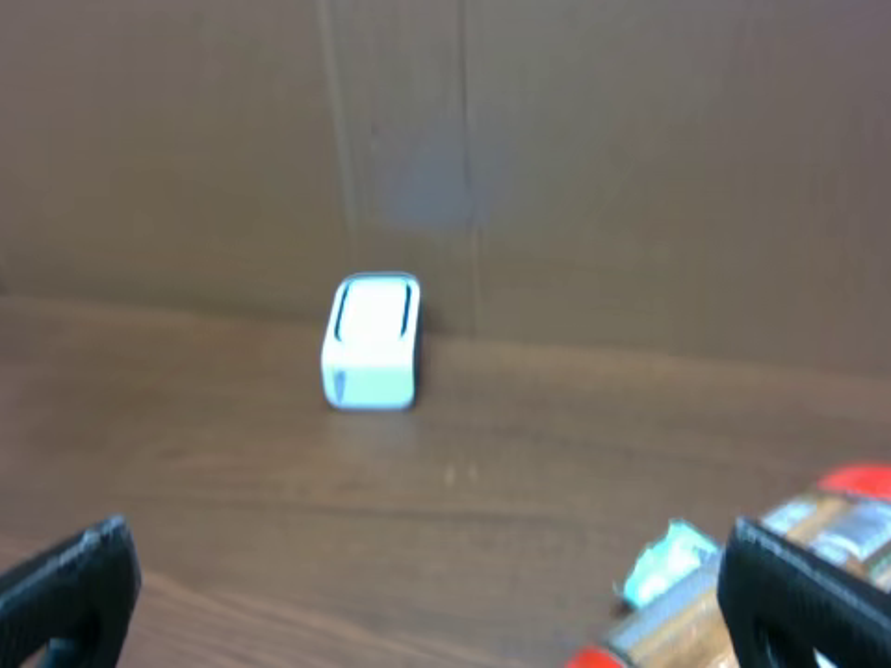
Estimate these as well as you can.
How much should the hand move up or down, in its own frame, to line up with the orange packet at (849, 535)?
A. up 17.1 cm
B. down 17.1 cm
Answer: B
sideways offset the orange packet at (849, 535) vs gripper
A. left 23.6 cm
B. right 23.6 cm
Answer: B
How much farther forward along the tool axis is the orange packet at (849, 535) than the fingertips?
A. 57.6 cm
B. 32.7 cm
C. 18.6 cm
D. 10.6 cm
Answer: C
